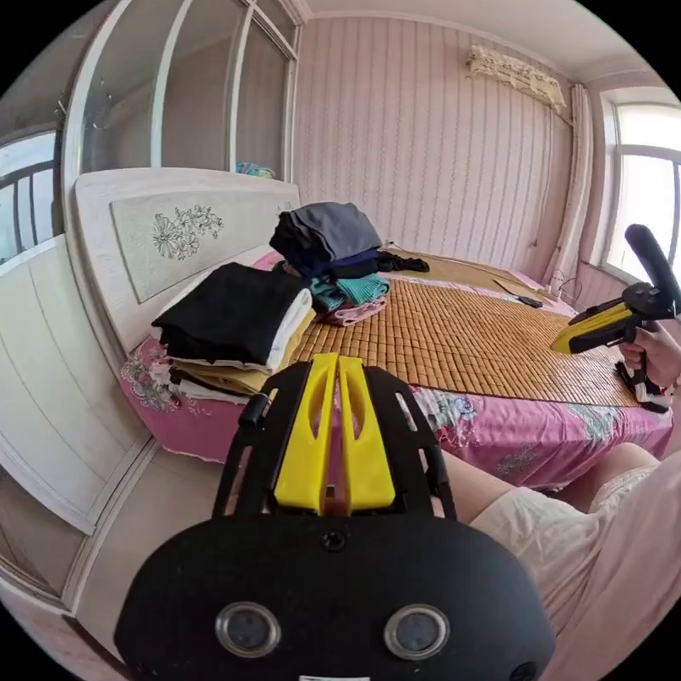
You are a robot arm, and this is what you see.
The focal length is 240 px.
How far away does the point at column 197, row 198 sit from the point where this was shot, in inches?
34.1 inches

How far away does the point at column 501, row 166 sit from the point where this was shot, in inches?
65.7 inches

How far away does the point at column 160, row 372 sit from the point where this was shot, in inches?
22.3 inches

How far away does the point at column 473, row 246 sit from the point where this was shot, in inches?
84.8 inches

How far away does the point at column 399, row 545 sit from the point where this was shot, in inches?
1.6 inches

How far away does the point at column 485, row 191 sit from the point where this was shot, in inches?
73.0 inches

